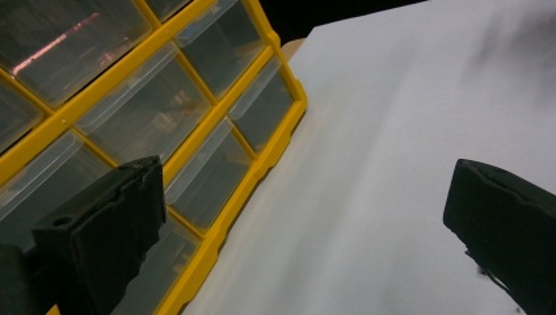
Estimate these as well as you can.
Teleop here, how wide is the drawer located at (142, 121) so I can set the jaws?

108 millimeters

